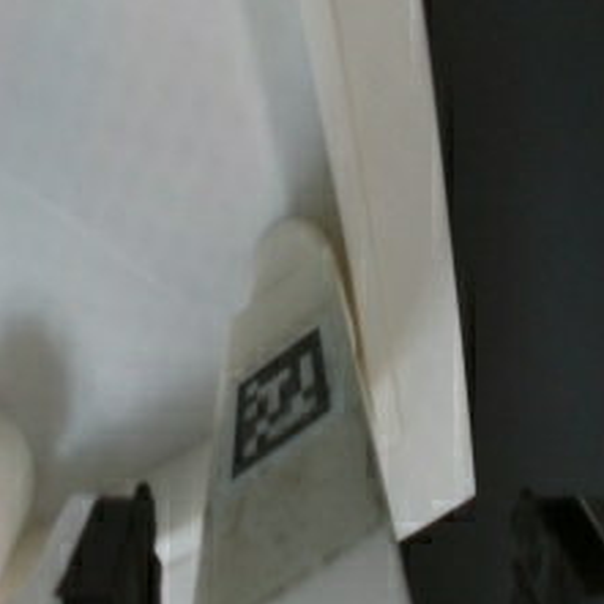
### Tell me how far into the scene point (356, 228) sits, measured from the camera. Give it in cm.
11.7 centimeters

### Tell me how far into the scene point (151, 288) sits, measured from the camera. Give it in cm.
14.3 centimeters

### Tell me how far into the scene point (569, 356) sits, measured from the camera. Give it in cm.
16.3 centimeters

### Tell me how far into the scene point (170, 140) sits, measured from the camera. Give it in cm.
13.3 centimeters

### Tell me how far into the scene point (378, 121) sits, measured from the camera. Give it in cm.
11.0 centimeters

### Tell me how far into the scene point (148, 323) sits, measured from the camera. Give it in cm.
14.6 centimeters

